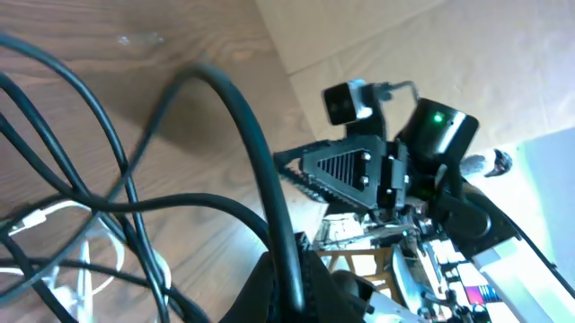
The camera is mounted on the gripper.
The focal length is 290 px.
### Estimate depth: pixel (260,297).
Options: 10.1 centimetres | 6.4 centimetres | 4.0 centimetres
6.4 centimetres

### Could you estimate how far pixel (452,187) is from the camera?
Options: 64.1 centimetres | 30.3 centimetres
30.3 centimetres

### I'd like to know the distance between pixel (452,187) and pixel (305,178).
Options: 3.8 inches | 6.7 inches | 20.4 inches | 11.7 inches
6.7 inches

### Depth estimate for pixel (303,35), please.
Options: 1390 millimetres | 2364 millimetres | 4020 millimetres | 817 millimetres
817 millimetres

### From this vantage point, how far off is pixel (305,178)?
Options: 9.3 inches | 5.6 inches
9.3 inches

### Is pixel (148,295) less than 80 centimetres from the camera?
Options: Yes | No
Yes

